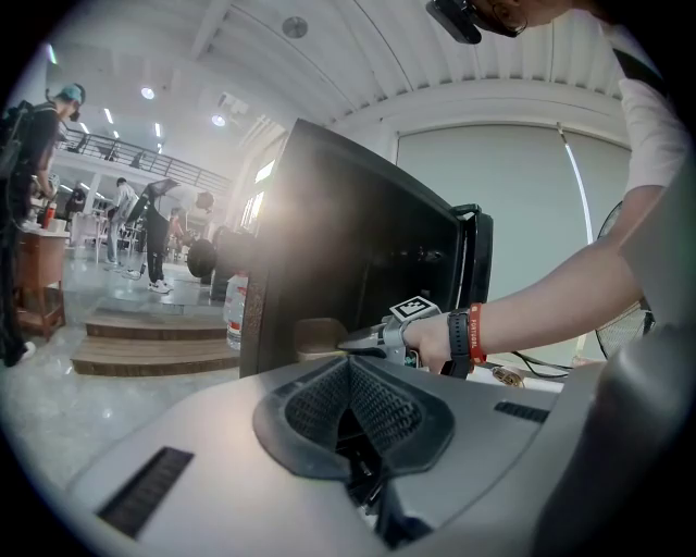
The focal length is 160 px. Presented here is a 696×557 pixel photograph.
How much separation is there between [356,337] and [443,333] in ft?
0.52

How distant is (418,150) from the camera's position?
1578 mm

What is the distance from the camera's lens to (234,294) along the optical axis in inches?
56.65

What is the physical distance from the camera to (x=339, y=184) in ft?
0.73

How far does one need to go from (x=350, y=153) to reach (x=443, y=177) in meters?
1.75

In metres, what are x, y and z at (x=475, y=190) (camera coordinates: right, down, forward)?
(1.199, -0.808, 1.220)

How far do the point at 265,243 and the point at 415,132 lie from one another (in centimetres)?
246.9

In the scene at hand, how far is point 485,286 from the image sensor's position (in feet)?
0.96

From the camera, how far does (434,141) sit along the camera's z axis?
4.812 ft

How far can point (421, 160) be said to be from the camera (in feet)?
5.08

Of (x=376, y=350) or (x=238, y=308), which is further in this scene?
(x=238, y=308)

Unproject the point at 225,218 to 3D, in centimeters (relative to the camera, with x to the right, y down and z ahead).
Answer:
(-384.2, -182.9, 428.9)

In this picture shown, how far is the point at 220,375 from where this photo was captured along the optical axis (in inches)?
38.31

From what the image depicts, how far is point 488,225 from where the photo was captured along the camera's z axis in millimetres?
297

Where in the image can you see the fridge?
(349, 239)

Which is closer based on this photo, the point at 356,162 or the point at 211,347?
the point at 356,162

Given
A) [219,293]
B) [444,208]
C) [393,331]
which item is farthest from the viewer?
[219,293]

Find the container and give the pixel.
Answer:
(319, 337)

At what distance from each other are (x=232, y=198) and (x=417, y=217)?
605.5cm
